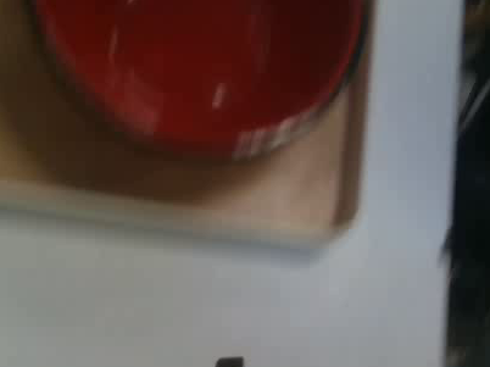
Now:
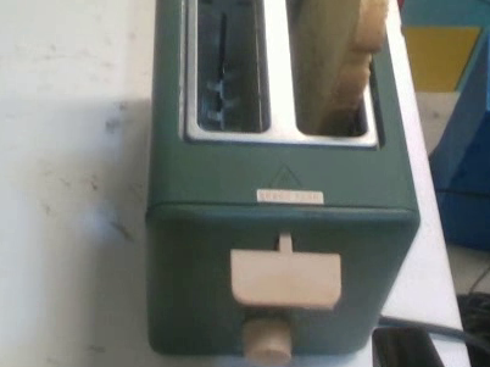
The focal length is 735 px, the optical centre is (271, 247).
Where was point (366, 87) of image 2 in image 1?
out of view
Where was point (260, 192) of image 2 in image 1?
out of view
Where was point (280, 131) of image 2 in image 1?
out of view
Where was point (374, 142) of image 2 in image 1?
out of view
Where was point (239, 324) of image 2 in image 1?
out of view
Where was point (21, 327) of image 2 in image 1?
out of view
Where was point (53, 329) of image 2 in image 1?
out of view
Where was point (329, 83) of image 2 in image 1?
out of view
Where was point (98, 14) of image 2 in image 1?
out of view
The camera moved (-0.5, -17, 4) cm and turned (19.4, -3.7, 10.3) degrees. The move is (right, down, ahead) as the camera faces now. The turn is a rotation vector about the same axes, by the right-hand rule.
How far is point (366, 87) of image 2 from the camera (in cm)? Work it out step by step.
In image 1: out of view, so can't triangulate
Depth by eye ~ 36.8 cm
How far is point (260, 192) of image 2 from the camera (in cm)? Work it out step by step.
In image 1: out of view, so can't triangulate
Depth by eye ~ 33.1 cm
